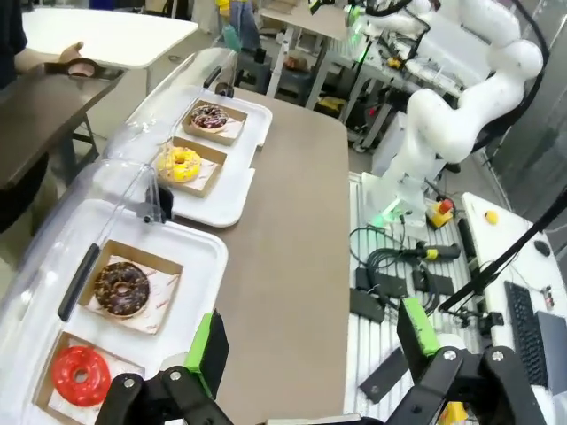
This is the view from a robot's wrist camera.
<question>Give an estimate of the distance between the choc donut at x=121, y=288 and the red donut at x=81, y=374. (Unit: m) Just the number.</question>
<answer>0.152</answer>
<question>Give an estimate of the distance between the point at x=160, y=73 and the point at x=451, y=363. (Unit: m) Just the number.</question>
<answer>2.916</answer>
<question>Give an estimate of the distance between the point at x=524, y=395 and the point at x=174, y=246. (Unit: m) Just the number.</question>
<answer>0.543</answer>
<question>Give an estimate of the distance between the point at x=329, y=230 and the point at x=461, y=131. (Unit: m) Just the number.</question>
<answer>0.401</answer>
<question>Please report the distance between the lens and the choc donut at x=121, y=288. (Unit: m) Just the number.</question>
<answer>0.449</answer>
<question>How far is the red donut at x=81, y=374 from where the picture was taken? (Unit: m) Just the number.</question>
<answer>0.354</answer>
